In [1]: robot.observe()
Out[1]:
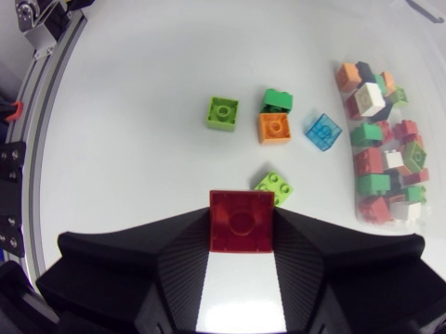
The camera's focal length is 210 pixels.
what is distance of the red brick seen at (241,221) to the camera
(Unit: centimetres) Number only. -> 9.6
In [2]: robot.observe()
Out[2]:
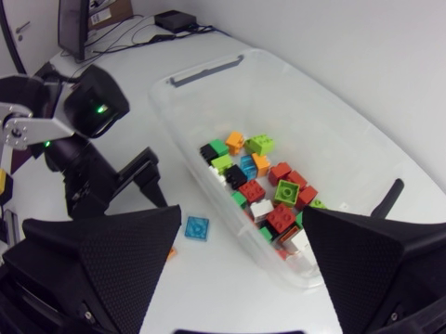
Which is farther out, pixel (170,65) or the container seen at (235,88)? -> pixel (170,65)
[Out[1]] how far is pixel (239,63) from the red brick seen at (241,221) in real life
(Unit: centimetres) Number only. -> 23.5
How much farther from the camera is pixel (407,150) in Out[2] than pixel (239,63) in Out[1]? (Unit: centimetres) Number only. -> 12.9
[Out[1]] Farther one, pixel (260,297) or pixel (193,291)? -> pixel (260,297)
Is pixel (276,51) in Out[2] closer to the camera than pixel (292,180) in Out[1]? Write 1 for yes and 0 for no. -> 0
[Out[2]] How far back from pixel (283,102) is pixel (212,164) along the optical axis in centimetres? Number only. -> 5.5
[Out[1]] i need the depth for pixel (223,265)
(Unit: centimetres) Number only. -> 21.2
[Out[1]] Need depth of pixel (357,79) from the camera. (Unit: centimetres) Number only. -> 21.0
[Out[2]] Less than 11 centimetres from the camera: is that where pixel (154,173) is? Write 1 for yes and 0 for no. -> 0
